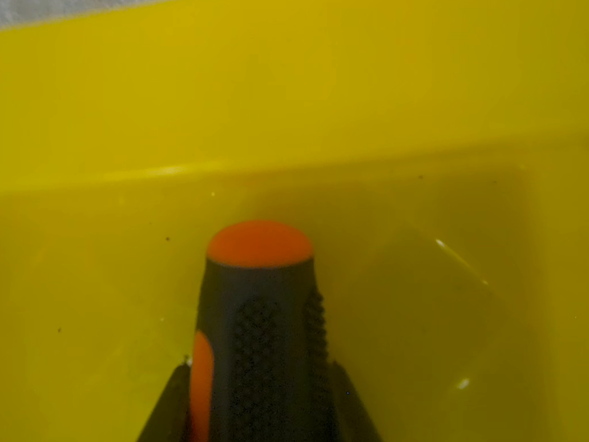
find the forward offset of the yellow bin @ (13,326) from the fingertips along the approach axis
About 1.8cm.
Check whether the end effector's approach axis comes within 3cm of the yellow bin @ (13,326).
No.
